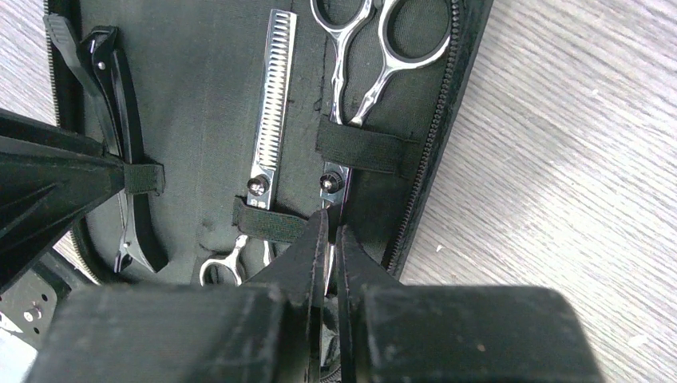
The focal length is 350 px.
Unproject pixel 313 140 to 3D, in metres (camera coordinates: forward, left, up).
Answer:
(0.146, 0.012, 0.022)

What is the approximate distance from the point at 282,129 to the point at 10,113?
0.360 feet

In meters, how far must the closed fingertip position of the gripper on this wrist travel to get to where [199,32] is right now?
0.106

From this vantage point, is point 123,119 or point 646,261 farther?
point 123,119

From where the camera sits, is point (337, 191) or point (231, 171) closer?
point (337, 191)

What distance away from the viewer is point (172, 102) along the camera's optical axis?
0.166 metres

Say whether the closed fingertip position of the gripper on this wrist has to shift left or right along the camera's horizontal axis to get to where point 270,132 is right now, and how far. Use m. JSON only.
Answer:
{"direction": "left", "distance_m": 0.028}

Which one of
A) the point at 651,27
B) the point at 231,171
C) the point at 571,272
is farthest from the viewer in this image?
the point at 231,171

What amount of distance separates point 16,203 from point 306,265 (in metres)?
0.115

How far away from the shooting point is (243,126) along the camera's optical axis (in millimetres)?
157

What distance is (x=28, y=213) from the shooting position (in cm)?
12.9

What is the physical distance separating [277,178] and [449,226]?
0.254 feet

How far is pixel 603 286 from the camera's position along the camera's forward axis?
0.426ft

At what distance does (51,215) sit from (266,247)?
0.090 metres

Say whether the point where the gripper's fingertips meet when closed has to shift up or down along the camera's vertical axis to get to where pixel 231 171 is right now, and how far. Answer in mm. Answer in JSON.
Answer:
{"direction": "up", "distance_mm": 27}

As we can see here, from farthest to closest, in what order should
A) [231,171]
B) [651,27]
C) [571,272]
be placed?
[231,171] > [571,272] > [651,27]

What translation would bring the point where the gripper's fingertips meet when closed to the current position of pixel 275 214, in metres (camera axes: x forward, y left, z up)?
(0.007, 0.027, 0.007)

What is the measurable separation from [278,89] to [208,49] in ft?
0.129

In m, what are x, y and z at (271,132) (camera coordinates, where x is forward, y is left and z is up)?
(0.151, 0.030, 0.026)

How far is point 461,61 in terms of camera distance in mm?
111

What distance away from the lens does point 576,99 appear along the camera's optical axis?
0.116 metres

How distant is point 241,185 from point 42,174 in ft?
0.244

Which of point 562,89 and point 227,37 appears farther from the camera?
point 227,37

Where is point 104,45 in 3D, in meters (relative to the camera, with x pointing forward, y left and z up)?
(0.160, 0.110, 0.069)

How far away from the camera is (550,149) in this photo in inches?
4.82

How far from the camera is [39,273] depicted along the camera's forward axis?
237 millimetres

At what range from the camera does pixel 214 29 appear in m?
0.149
